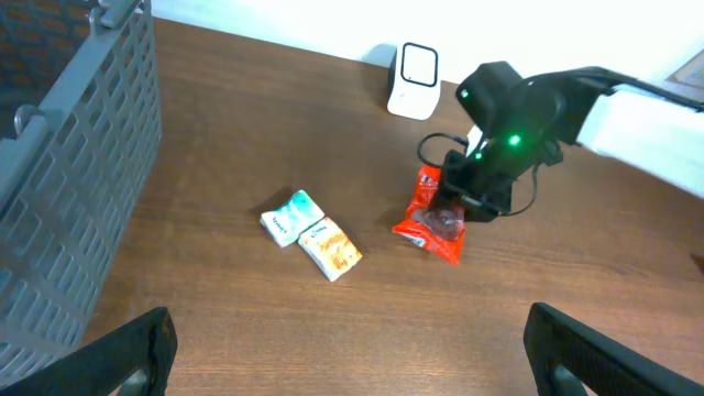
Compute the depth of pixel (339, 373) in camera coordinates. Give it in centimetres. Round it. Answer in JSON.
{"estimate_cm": 43}

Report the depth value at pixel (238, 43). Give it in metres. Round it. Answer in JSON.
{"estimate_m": 0.68}

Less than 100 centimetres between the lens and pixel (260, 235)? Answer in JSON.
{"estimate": true}

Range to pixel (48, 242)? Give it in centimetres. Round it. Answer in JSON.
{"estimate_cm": 26}

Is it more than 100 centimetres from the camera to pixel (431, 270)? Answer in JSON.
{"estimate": false}

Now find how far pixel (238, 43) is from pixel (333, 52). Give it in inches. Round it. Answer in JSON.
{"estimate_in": 7}

